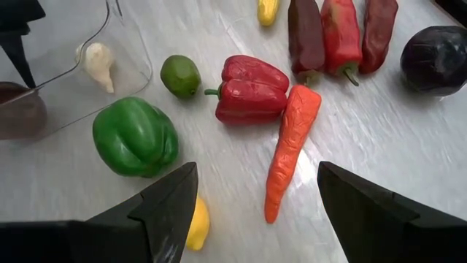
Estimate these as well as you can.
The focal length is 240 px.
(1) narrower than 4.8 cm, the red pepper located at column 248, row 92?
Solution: no
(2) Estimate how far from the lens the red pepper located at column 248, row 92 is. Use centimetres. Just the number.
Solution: 23.3
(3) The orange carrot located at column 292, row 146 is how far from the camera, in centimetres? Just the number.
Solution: 23.8
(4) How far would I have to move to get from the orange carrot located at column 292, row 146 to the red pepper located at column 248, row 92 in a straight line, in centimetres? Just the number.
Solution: 7.0
